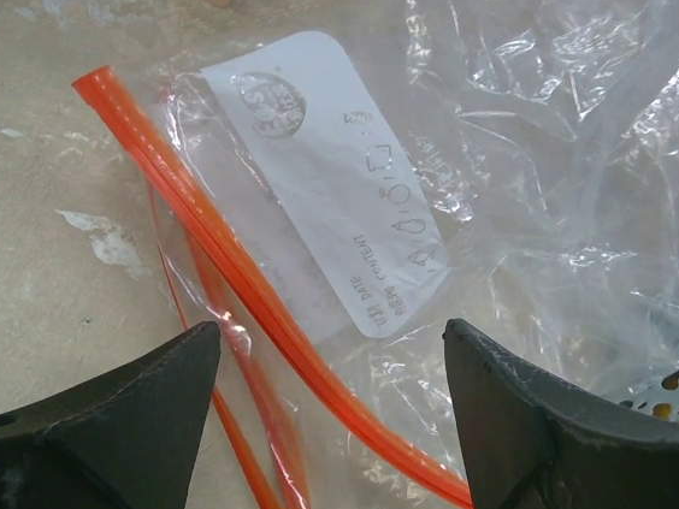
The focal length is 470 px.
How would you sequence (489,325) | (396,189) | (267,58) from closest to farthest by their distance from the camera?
(267,58), (396,189), (489,325)

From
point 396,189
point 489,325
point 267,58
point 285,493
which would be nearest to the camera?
point 267,58

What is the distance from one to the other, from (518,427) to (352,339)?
0.140 meters

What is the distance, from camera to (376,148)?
175mm

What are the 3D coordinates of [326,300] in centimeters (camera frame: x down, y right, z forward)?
(2.0, -0.5, 20.7)

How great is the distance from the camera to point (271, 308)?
6.75 inches

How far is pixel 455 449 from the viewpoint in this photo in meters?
0.243

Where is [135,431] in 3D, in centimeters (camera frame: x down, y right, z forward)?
(3.4, -3.9, 9.2)

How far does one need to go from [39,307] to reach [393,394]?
159 mm

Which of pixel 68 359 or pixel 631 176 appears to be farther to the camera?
pixel 631 176

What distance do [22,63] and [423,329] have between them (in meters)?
0.216

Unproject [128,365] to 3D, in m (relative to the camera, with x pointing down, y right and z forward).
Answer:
(0.025, -0.047, 0.106)

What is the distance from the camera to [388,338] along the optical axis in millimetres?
231

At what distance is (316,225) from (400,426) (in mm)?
115

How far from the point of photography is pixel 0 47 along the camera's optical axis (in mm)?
192

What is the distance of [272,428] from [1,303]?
0.118 metres

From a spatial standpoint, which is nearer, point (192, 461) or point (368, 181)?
point (192, 461)

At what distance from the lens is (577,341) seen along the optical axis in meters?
0.263

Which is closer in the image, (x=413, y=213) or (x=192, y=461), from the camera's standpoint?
(x=192, y=461)

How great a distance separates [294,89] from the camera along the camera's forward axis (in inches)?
6.46

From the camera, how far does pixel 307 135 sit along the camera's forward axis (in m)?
0.168

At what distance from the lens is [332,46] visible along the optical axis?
169mm

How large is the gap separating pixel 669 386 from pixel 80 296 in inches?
11.88
